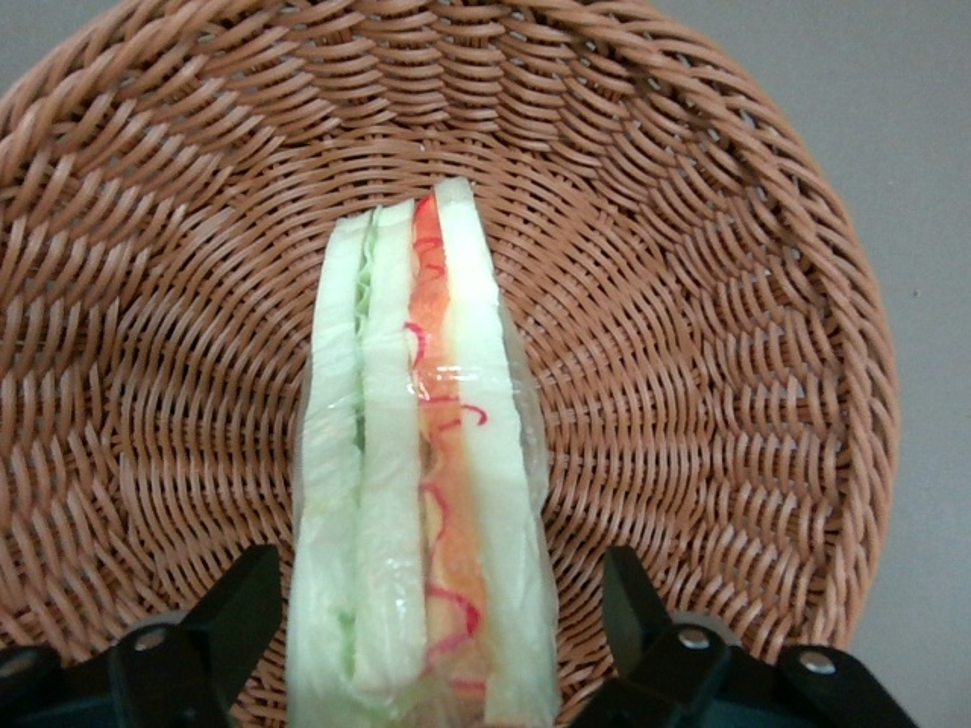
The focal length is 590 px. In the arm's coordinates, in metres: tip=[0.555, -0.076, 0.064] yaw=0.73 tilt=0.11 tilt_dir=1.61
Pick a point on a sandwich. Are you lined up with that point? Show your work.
Sandwich: pixel (417, 486)
Spot straight below the gripper: (445, 560)
Error right in the picture ≈ -0.005 m
Error up in the picture ≈ 0.034 m
Picture right, in the arm's axes = (cos(yaw), sin(yaw)) = (cos(0.73), sin(0.73)) = (0.745, 0.667)
Picture up, in the arm's axes = (-sin(yaw), cos(yaw)) = (-0.667, 0.745)
Move = error right × picture right + error up × picture up = -0.005 × (0.745, 0.667) + 0.034 × (-0.667, 0.745) = (-0.026, 0.022) m
Goal = tip + move = (0.555, -0.076) + (-0.026, 0.022) = (0.529, -0.054) m
Distance to move = √((-0.026)² + 0.022²) = 0.034 m
Lined up (within 0.02 m)? 0.034 ≥ 0.02, so no
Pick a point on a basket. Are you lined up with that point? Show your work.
Basket: pixel (729, 379)
Spot straight below the gripper: (445, 560)
Error right in the picture ≈ 0.101 m
Error up in the picture ≈ 0.045 m
Picture right, in the arm's axes = (cos(yaw), sin(yaw)) = (cos(0.73), sin(0.73)) = (0.745, 0.667)
Picture up, in the arm's axes = (-sin(yaw), cos(yaw)) = (-0.667, 0.745)
Move = error right × picture right + error up × picture up = 0.101 × (0.745, 0.667) + 0.045 × (-0.667, 0.745) = (0.045, 0.101) m
Goal = tip + move = (0.555, -0.076) + (0.045, 0.101) = (0.600, 0.025) m
Distance to move = √(0.045² + 0.101²) = 0.111 m
Lined up (within 0.02 m)? 0.111 ≥ 0.02, so no
